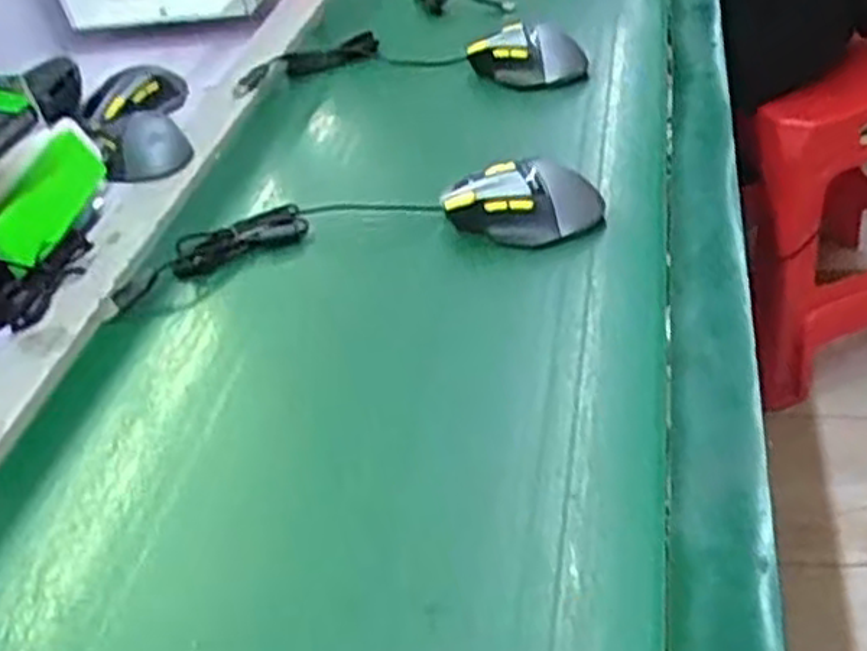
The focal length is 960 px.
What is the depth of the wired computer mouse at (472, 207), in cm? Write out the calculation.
Endpoints: (146, 277), (606, 203)
Actual size ≈ 35.1 cm
Size in pixels = √((606 − 146)² + (277 − 203)²) = 466 px
Depth = focal length × actual size / size in pixels = 960 × 35.1 / 466 = 72.3 cm
